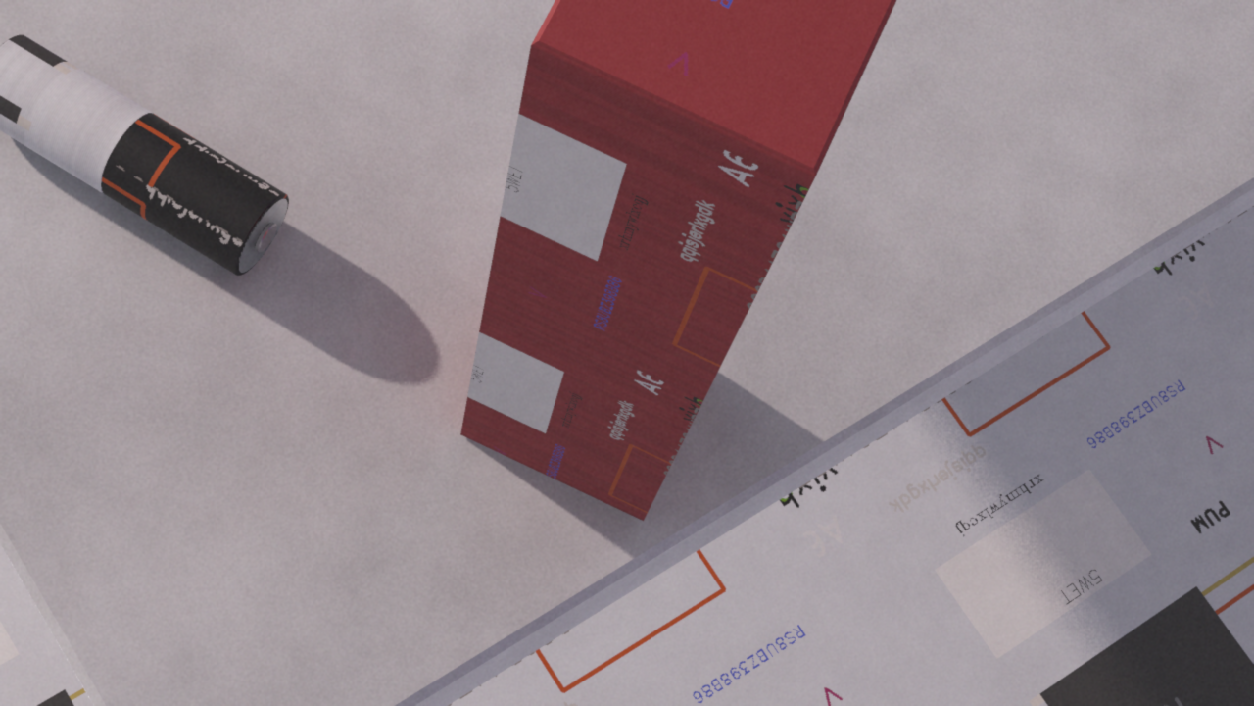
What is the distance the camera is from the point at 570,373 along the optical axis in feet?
1.304

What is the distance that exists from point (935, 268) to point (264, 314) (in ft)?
0.512

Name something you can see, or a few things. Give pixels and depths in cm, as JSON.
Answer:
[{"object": "box", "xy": [649, 220], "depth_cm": 32.7}]

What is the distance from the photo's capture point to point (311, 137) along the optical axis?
1.570 ft

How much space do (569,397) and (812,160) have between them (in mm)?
127

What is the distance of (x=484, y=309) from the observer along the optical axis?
388mm

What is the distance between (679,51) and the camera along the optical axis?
29.7cm

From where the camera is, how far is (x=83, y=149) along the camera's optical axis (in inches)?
17.73

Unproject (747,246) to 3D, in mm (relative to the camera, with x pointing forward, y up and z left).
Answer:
(320, 16, -19)

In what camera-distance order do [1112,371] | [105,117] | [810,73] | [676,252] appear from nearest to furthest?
1. [810,73]
2. [676,252]
3. [105,117]
4. [1112,371]

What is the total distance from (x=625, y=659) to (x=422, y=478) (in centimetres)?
72.7

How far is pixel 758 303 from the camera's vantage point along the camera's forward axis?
479mm

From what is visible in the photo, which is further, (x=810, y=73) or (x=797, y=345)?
(x=797, y=345)

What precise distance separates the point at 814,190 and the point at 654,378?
124 millimetres

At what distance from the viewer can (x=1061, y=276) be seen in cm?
49.2

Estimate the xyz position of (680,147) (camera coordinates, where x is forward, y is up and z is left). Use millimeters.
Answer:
(302, 30, -8)

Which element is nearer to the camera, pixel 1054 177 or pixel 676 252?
pixel 676 252

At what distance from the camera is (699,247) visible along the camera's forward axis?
1.075ft
